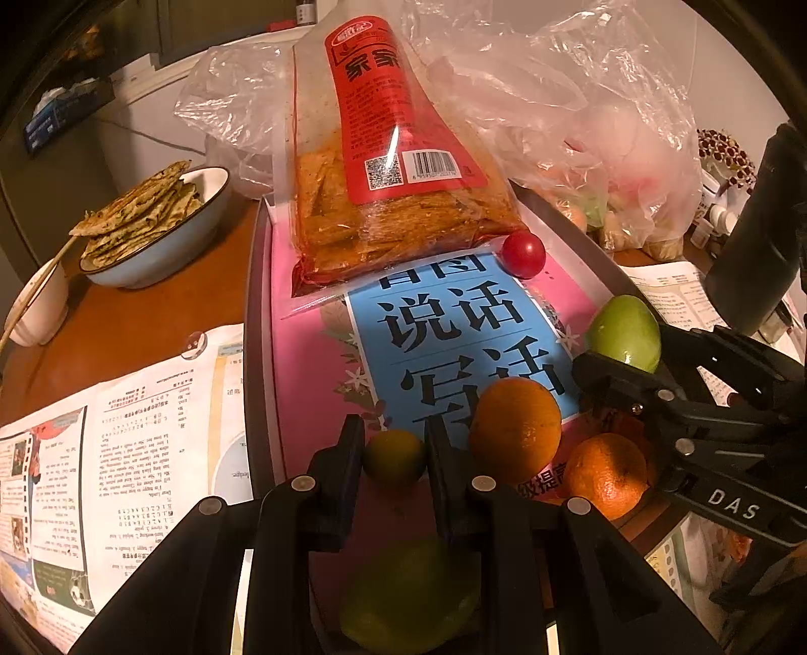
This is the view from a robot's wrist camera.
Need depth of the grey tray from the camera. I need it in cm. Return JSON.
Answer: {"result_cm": 14.8}
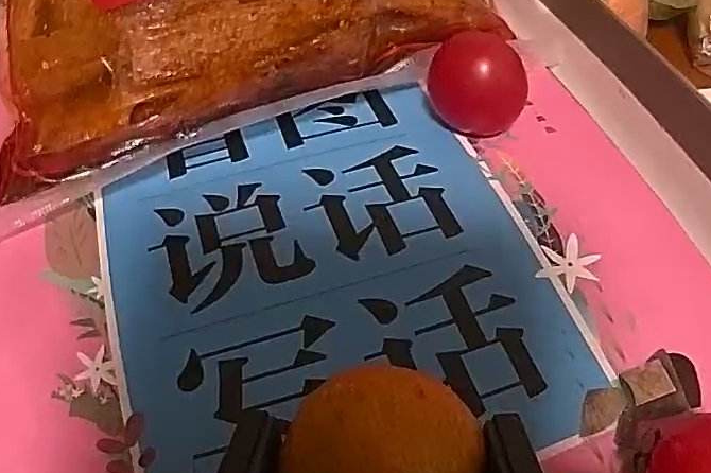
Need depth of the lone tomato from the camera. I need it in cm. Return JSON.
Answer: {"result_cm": 18.9}
